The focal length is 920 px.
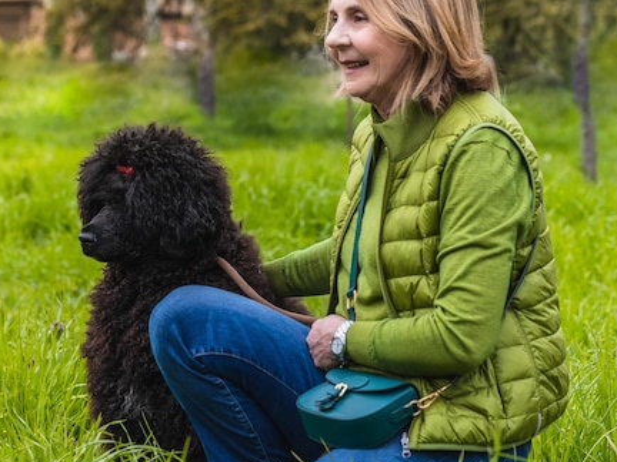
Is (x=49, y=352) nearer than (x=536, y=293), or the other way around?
(x=536, y=293)

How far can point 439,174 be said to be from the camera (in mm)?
2037

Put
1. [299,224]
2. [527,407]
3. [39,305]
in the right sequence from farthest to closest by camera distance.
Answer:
1. [299,224]
2. [39,305]
3. [527,407]

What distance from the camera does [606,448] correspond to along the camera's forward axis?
2.55 meters

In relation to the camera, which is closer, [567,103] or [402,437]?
[402,437]

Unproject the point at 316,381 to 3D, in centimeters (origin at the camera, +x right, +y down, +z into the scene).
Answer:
(2, 38, 230)

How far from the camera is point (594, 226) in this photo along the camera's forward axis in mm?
5696

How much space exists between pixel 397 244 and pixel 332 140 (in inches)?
418

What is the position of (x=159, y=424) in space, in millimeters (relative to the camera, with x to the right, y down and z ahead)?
(-420, 544, 2575)

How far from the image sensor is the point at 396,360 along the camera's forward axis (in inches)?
80.0

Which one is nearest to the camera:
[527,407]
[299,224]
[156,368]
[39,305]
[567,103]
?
[527,407]

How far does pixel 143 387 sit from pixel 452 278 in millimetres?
1059

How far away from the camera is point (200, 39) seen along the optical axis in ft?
48.9

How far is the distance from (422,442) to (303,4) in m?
10.4

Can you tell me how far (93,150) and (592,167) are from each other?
24.2 ft

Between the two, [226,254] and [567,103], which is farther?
[567,103]

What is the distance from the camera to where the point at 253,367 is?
226 cm

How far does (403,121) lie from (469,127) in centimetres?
18

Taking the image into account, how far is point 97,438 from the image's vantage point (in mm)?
2420

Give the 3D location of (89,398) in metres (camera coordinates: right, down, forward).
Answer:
(-0.65, 0.49, 2.70)

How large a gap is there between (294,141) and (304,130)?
3.91ft

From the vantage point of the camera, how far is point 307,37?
11.4 meters

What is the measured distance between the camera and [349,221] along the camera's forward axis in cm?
231
